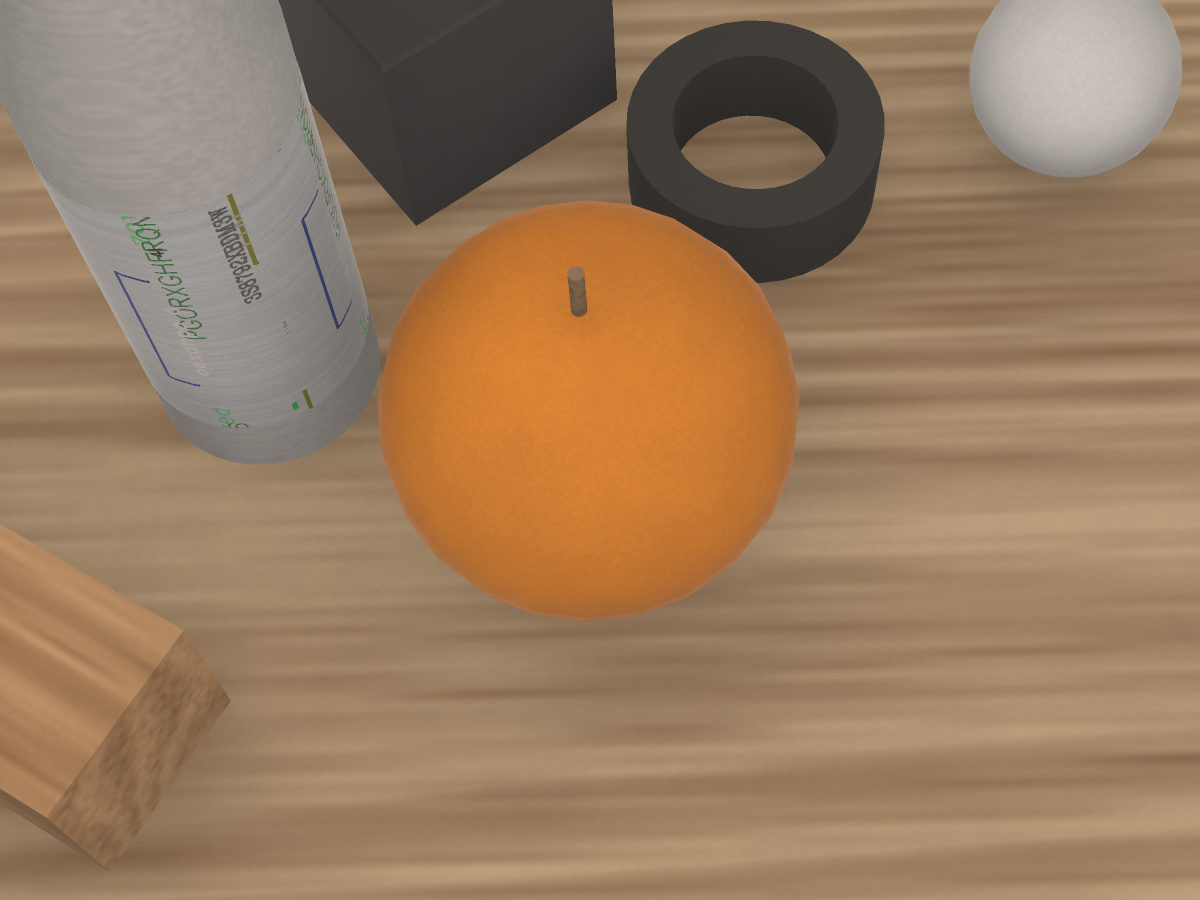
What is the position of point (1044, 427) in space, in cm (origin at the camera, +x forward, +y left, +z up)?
(33.2, -8.3, 0.4)

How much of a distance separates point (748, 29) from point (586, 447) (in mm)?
124

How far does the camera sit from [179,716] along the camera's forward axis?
297mm

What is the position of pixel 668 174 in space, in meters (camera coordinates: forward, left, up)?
(0.338, -0.013, 0.052)

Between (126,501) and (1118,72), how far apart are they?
199mm

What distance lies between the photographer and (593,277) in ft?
0.90

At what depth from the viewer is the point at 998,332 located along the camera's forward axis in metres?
0.34

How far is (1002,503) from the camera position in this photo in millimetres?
325

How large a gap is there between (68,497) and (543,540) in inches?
4.30

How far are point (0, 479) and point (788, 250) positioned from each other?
0.510 ft

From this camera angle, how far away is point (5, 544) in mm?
291

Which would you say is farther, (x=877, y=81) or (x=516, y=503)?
(x=877, y=81)

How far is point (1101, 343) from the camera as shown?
33.9 centimetres

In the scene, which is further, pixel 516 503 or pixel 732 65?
pixel 732 65

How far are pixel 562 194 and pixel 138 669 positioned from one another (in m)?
0.13

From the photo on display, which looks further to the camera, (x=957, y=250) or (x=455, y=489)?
(x=957, y=250)

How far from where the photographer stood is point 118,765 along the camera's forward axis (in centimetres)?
28.4

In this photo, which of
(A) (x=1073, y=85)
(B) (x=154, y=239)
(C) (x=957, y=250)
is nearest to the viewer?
(B) (x=154, y=239)

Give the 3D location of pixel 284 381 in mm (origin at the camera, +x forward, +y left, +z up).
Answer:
(311, 55, 12)

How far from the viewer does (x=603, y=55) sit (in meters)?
0.35

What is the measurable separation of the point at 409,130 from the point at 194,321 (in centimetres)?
6.6

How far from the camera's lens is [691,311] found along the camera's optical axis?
274mm

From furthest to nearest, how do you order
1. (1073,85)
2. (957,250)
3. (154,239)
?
(957,250)
(1073,85)
(154,239)
